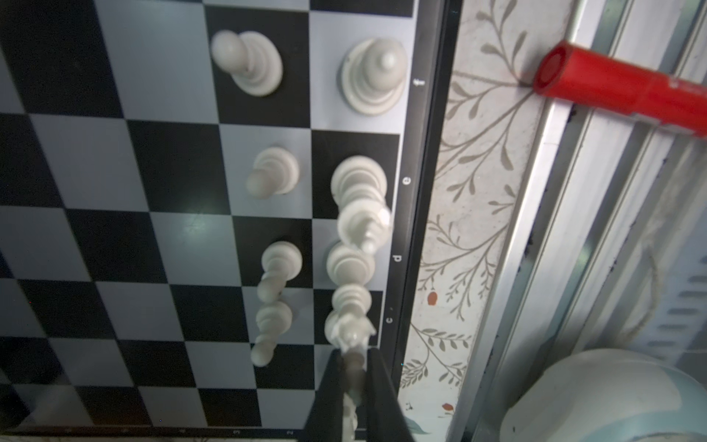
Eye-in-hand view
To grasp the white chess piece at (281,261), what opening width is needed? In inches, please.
In reality, the white chess piece at (281,261) is 0.9 inches wide.
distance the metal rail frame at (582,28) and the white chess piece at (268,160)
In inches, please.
The real-world distance between the metal rail frame at (582,28) and the white chess piece at (268,160) is approximately 4.8 inches.
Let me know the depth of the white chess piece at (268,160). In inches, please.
The depth of the white chess piece at (268,160) is 3.3 inches.
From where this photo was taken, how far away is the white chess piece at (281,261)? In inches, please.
The distance from the camera to the white chess piece at (281,261) is 3.8 inches.
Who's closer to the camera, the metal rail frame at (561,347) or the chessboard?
Checking the metal rail frame at (561,347) against the chessboard, the one with less depth is the chessboard.
